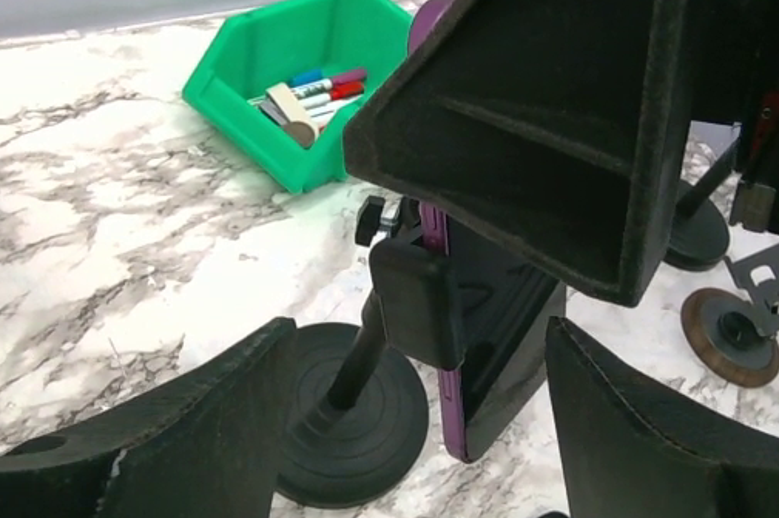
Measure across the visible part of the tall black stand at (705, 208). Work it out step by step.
True size ≈ 10.1 cm
Edge pixels: (692, 270), (717, 159)
Size in pixels = sqrt((717 - 692)^2 + (270 - 159)^2) = 114 px
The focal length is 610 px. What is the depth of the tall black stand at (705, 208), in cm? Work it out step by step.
Depth = focal length * true size / size in pixels = 610 * 10.1 / 114 = 54.0 cm
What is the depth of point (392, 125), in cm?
13.2
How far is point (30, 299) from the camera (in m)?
0.35
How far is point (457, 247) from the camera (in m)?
0.16
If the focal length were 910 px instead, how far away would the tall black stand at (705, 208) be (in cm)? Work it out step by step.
Depth = focal length * true size / size in pixels = 910 * 10.1 / 114 = 80.6 cm
